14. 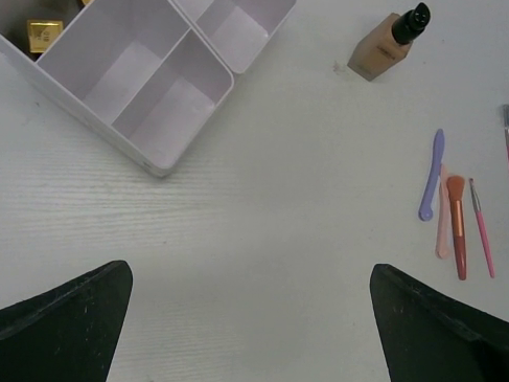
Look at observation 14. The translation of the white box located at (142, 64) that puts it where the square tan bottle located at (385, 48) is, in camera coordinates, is 22 centimeters right, 2 centimeters up and 1 centimeter forward.
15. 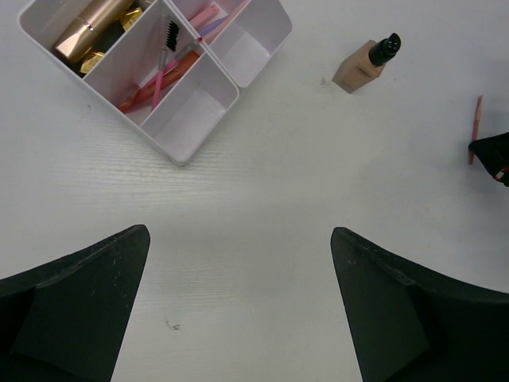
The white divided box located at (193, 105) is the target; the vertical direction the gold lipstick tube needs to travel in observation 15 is down.
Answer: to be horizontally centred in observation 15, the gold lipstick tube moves right.
